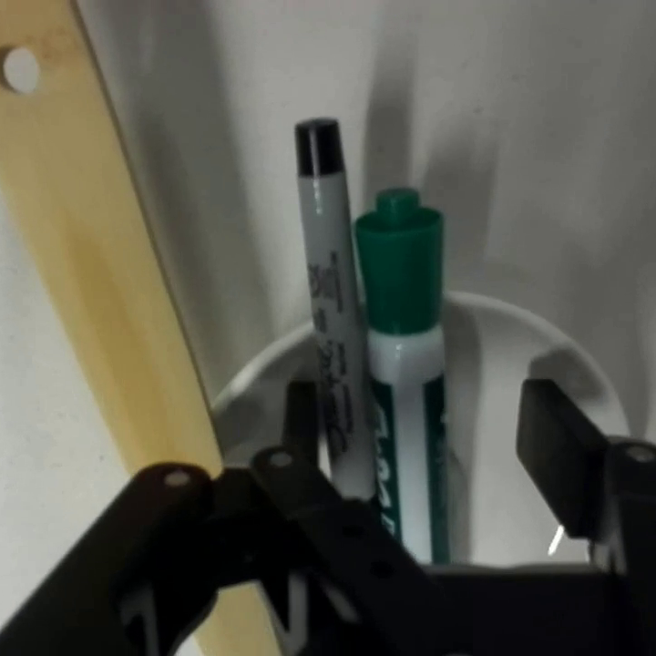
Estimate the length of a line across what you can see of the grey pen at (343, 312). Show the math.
True size ≈ 1.2 cm
Edge pixels: (312, 315), (363, 311)
Apparent size = √((363 - 312)² + (315 - 311)²) = 51 px
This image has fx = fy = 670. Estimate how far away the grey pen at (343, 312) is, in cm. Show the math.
Distance = focal length · true size / apparent size = 670 · 1.2 / 51 = 15.8 cm
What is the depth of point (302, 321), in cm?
17.4
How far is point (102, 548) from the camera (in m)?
0.097
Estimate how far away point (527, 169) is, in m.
0.170
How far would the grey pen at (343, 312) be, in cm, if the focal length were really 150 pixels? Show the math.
Distance = focal length · true size / apparent size = 150 · 1.2 / 51 = 3.5 cm
